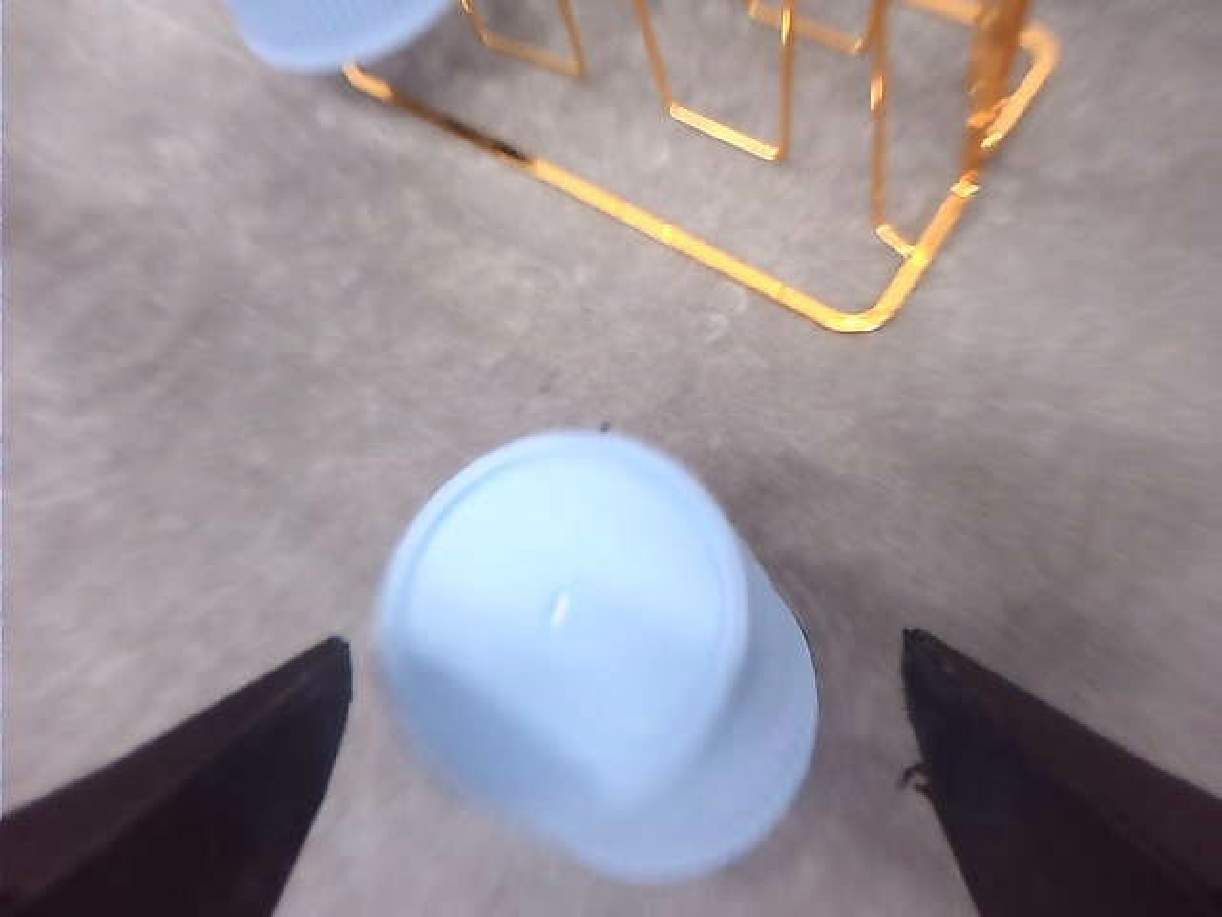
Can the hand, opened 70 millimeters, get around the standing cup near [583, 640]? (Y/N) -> Y.
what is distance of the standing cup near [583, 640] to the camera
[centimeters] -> 12
